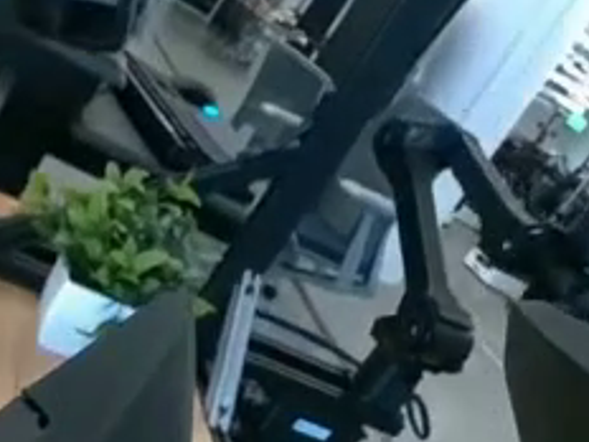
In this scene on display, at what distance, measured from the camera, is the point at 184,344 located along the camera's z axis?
3.66 inches

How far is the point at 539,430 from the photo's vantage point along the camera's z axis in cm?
9.7

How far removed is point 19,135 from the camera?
107.8cm

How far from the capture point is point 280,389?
87.1 cm

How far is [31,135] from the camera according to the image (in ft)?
3.545

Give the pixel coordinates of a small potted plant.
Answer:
(112, 229)

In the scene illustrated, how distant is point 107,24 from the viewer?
0.483 meters

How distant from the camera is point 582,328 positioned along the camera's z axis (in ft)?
0.319

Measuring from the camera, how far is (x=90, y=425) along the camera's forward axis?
0.069 meters
